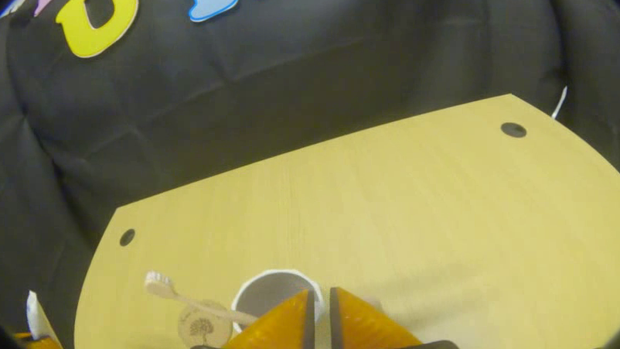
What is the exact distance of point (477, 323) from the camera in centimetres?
16.6

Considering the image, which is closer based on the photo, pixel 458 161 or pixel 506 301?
pixel 506 301

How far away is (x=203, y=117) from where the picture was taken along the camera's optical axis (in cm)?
50.9

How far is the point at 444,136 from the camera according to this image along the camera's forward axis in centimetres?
41.8

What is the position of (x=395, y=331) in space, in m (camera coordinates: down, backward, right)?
(0.079, -0.085, 0.038)

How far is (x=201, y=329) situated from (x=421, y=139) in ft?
1.65

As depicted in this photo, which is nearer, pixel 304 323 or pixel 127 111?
pixel 304 323

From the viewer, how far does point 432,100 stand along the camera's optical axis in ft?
1.75

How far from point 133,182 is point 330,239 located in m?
0.63

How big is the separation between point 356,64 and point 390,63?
0.251 ft

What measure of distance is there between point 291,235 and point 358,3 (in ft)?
1.63

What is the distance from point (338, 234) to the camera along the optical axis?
0.32 meters

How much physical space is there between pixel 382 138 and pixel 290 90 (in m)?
0.22

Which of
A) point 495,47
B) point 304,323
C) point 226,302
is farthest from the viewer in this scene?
point 495,47

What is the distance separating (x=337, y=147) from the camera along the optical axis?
0.49 meters

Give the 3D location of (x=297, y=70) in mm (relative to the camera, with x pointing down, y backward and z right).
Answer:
(-238, -463, -27)

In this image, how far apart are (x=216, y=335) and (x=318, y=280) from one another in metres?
0.16

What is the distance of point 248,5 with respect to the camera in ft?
1.19

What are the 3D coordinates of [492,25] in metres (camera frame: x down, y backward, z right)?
(-0.436, -0.387, 0.460)

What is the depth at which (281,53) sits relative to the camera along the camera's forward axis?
43.6cm

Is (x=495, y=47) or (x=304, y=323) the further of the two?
(x=495, y=47)

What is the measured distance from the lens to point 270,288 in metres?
0.20

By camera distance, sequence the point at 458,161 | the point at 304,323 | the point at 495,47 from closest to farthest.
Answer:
the point at 304,323
the point at 458,161
the point at 495,47
